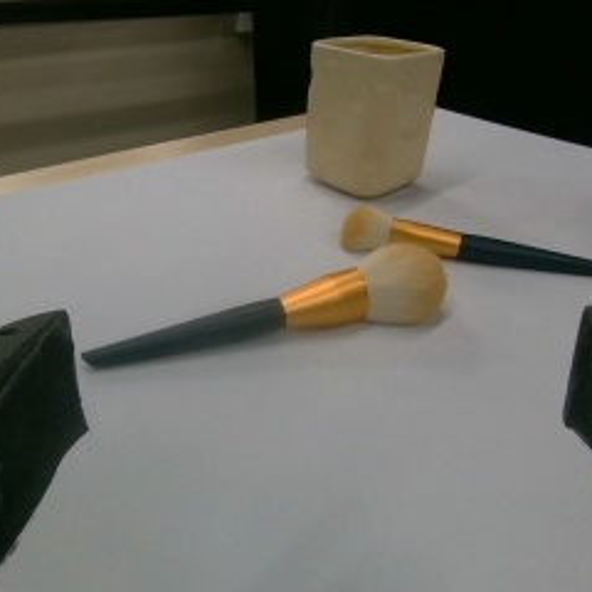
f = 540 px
Prompt: If columns are counted from the image's right edge, is the black handle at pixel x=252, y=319's column number minus the powder brush at pixel x=390, y=289's negative or positive?
Response: positive

Prompt: Imagine showing someone this image flipped left-to-right; which object would they see farther left, the smaller brush at pixel x=371, y=228 or the black handle?
Response: the smaller brush

Prompt: Does the left side of the frame lie nearer to the powder brush at pixel x=390, y=289 than the right side does?
Response: no

Prompt: If you slide a sheet of paper up over the printed photo from its bottom edge, which of the smaller brush at pixel x=371, y=228 or the black handle gets hidden first?
Response: the black handle

Prompt: Ranking the objects by how close they appear to the image's bottom edge, closest first, does the black handle rank above the smaller brush at pixel x=371, y=228?
Response: yes

